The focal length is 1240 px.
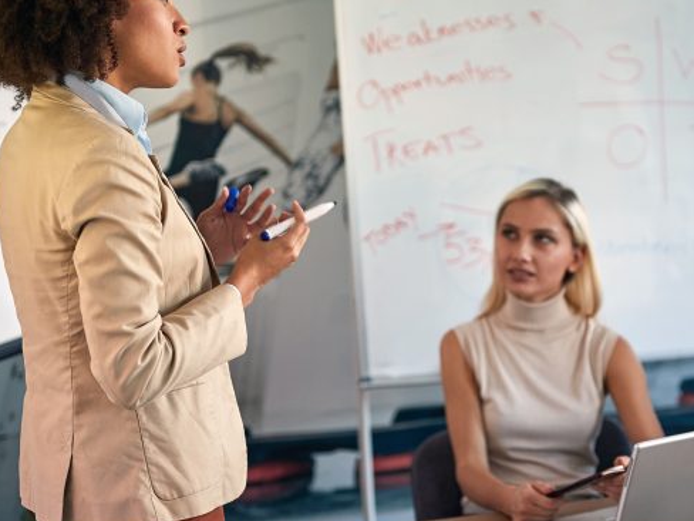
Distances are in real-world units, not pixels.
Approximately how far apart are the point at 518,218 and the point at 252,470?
4.27 feet

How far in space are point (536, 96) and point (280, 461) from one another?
1.21m

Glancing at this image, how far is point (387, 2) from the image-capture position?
310 cm

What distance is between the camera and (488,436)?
2.42m

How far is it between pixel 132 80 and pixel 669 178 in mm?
1862

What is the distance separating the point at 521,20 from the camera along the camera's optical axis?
3164mm

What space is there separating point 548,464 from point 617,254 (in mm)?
1002

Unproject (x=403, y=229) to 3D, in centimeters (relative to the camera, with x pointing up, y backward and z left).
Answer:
(8, -316, -14)

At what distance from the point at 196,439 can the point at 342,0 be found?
1.64 meters

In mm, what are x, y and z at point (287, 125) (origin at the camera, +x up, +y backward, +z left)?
(354, -3307, 153)

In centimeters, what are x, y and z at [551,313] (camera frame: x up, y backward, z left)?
(-11, -245, -41)

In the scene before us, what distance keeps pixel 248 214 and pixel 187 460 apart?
0.45 m

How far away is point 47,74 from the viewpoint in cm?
174

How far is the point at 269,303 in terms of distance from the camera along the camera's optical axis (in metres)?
3.35

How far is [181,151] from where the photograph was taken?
10.7ft

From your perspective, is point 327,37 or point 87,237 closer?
point 87,237

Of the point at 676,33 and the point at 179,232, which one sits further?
the point at 676,33

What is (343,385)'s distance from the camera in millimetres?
3418

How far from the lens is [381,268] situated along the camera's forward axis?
10.4 ft

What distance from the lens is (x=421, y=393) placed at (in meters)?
3.43
